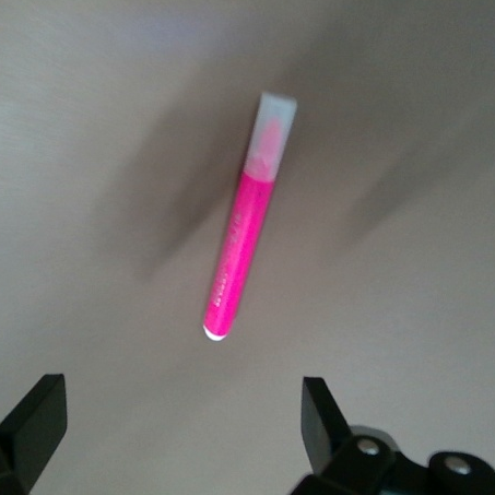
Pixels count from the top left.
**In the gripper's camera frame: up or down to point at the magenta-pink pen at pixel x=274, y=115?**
up

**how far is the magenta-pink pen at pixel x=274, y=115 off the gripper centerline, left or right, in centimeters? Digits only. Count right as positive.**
3.7

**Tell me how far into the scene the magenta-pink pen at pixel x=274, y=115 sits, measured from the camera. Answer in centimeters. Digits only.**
18.3

